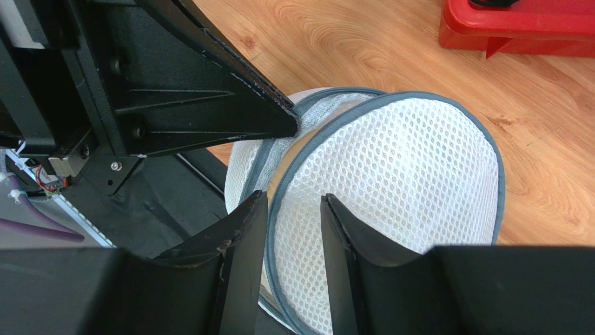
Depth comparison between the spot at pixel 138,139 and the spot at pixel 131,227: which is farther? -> The spot at pixel 131,227.
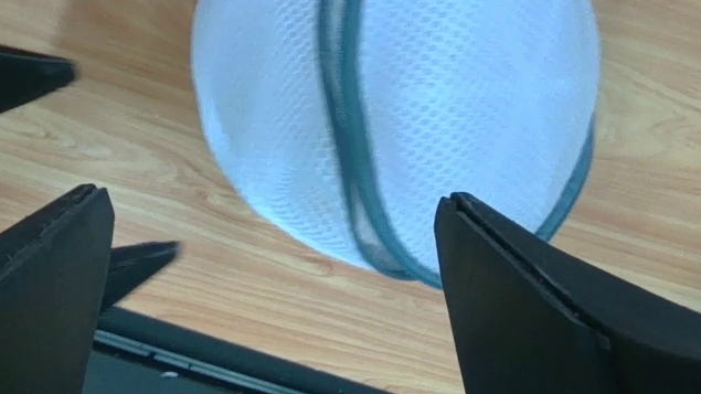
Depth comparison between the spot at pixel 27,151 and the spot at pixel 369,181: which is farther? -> The spot at pixel 27,151.
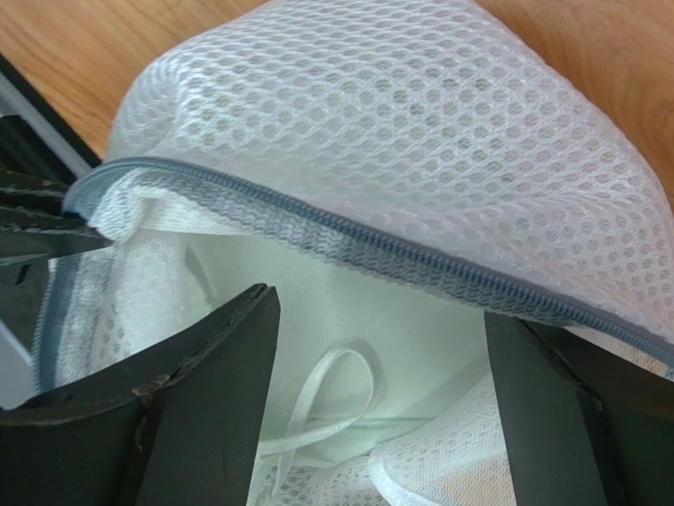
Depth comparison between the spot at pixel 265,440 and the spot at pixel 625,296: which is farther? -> The spot at pixel 265,440.
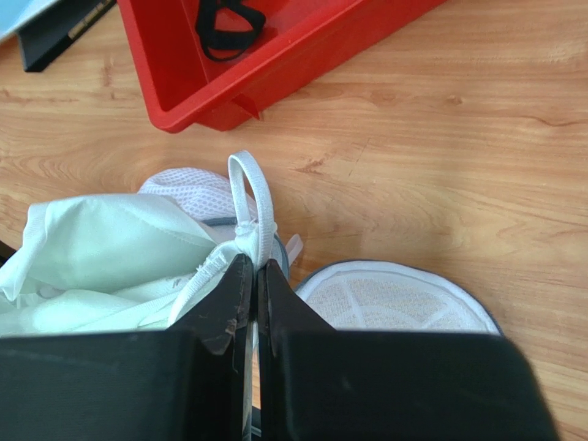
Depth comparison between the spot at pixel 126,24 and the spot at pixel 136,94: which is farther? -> The spot at pixel 136,94.
